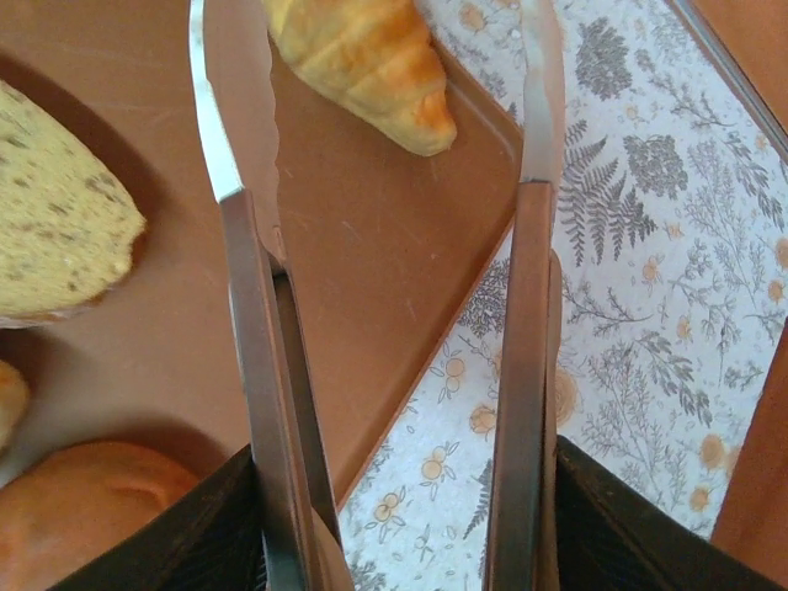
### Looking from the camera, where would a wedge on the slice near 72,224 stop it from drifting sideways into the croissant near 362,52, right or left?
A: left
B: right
B

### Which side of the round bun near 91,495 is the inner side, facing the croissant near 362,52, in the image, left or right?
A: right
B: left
A

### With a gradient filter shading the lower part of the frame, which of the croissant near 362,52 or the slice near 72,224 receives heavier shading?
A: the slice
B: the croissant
A

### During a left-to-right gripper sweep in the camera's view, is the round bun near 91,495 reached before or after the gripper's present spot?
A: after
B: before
B

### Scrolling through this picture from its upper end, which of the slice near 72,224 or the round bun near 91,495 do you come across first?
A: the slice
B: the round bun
A

